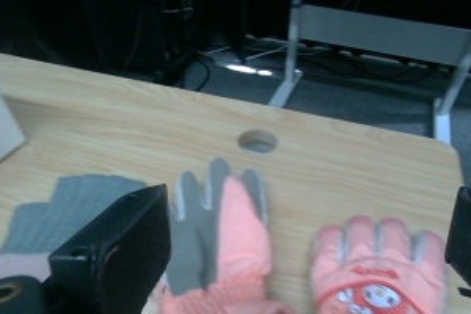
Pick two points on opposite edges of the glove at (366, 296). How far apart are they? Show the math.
True span ≈ 9.2 cm
Opposite edges: (314, 295), (443, 298)
Span in pixels = √((443 - 314)² + (298 - 295)²) = 129 px
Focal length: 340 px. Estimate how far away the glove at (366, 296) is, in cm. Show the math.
Distance = focal length × true span / span in pixels = 340 × 9.2 / 129 = 24.2 cm
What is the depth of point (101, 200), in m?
0.336
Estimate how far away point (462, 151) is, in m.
1.425
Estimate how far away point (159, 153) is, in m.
0.408
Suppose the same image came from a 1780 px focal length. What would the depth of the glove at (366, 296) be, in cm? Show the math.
Distance = focal length × true span / span in pixels = 1780 × 9.2 / 129 = 126.9 cm
